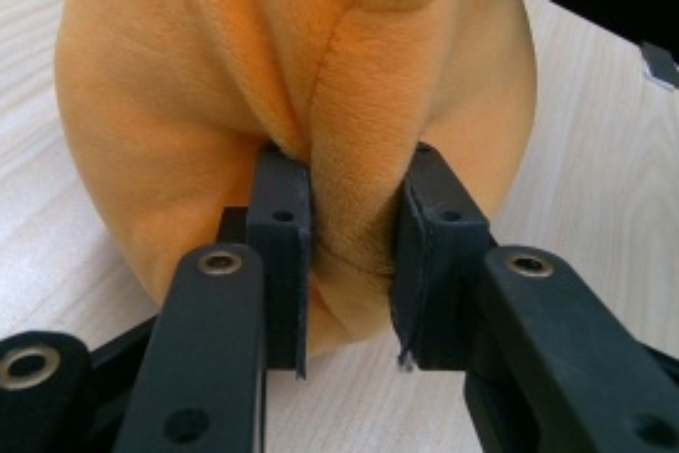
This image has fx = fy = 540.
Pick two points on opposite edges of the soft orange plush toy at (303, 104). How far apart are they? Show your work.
Real size: about 9.9 cm
Edges: (60, 104), (533, 104)
Apparent size = 533 - 60 = 473 px
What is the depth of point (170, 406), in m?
0.049
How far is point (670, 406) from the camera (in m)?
0.048
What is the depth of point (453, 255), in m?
0.075
